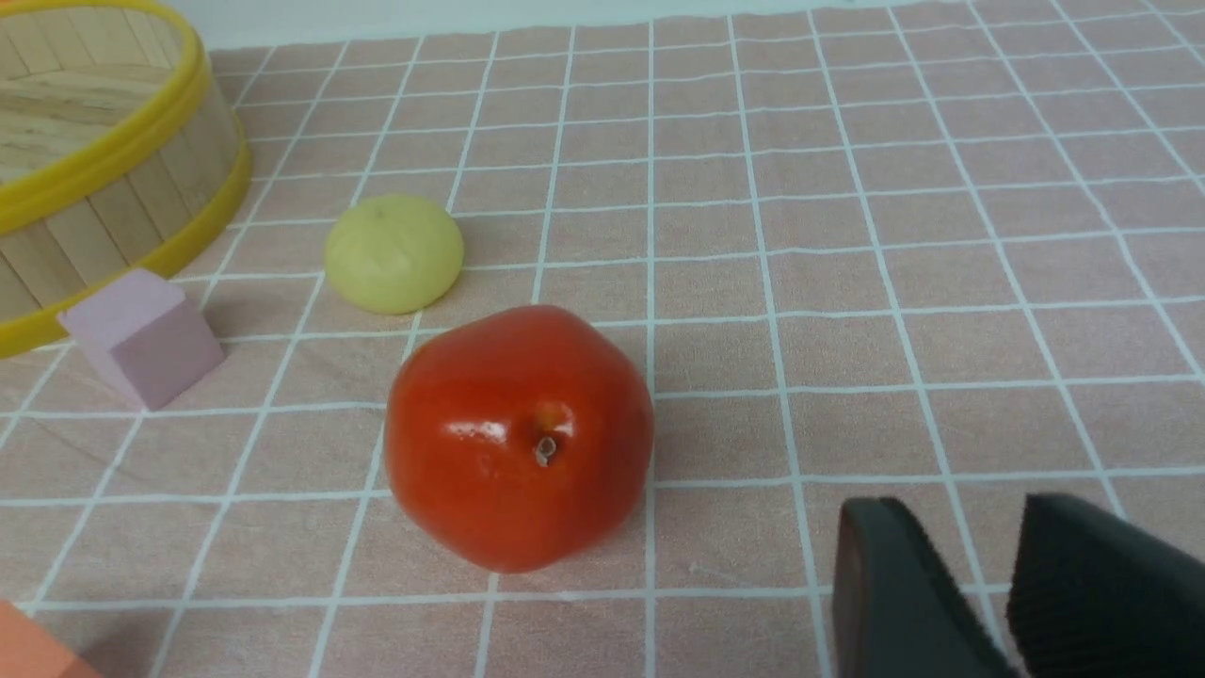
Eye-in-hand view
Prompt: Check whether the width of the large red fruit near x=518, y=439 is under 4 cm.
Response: No

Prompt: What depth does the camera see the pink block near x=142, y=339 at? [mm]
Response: Close to 310 mm.

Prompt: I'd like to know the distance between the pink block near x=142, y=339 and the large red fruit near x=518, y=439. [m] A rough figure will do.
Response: Straight line: 0.18 m.

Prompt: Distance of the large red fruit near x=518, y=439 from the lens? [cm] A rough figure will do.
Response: Estimated at 22 cm.

